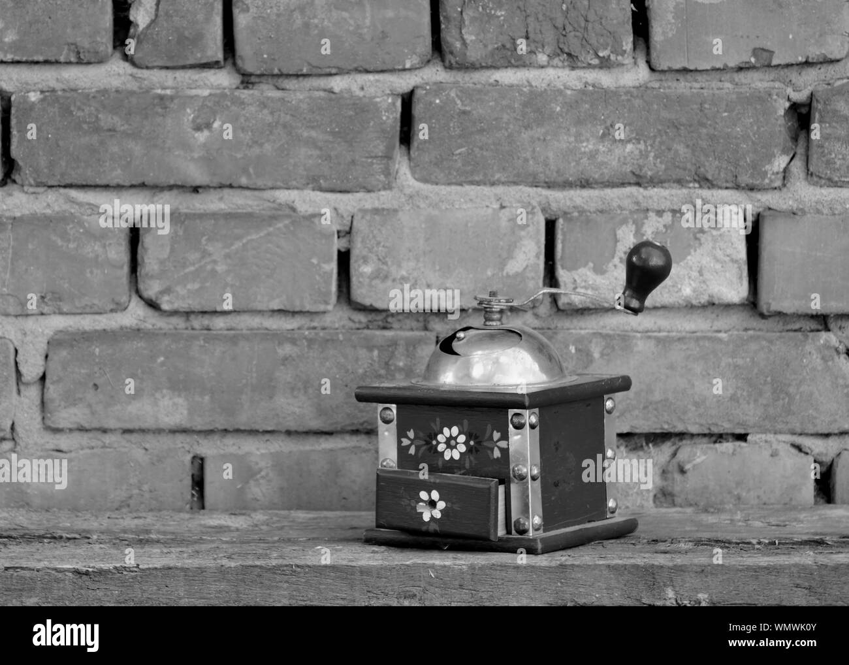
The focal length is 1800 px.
Operator: In this image, is the vintage coffee grinder at pixel <503, 436> narrower than 0.058 meters? Answer yes or no.
Robot: No
Operator: open gripper how much for the black wooden crank knob at pixel <644, 272>? Roughly is fine. Reply in plain English.
Robot: Close to 0.02 meters.
Operator: How do the black wooden crank knob at pixel <644, 272> and the vintage coffee grinder at pixel <503, 436> compare in size? Which is bigger? Reply in plain English.
Robot: The vintage coffee grinder, at its longest.
Operator: length the brick at pixel <224, 378> please
Roughly is fine. Reply in plain English.
Robot: It's about 0.24 meters long.
Operator: The brick at pixel <224, 378> — depth? Roughly is fine. Reply in plain English.
Robot: The camera is 1.15 meters from the brick at pixel <224, 378>.
Operator: Now find how far the brick at pixel <224, 378> is from the vintage coffee grinder at pixel <503, 436>. Roughly is fine. Reply in plain English.
Robot: Best guess: 0.23 meters.
